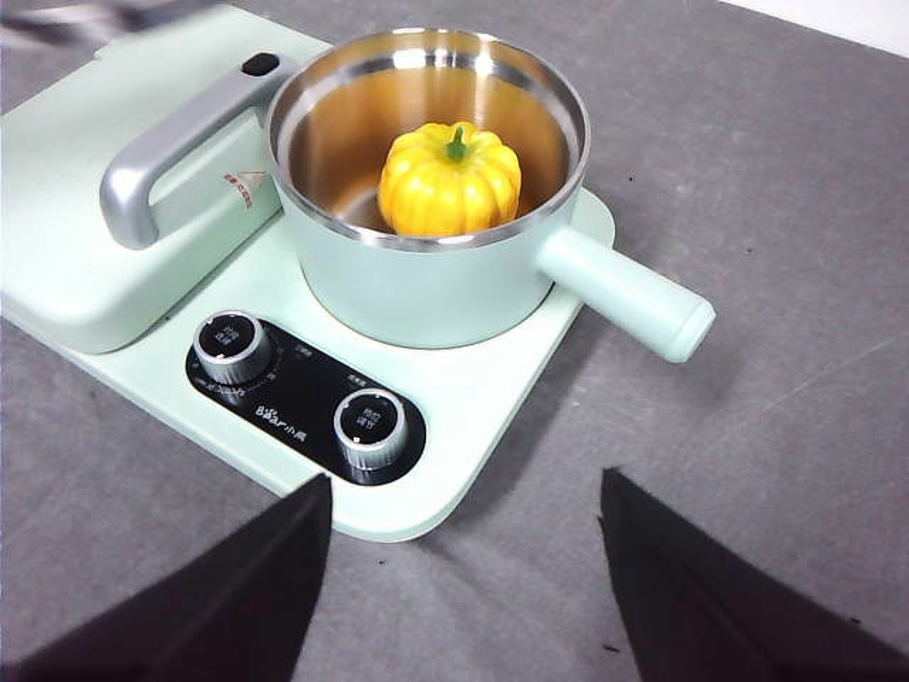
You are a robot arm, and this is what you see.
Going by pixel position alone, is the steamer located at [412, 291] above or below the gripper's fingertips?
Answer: above
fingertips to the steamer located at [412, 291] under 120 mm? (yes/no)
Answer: no
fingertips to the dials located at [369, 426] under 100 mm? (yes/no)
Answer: no
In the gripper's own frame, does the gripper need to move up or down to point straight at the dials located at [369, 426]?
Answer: down
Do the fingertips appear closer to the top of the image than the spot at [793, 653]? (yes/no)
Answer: yes
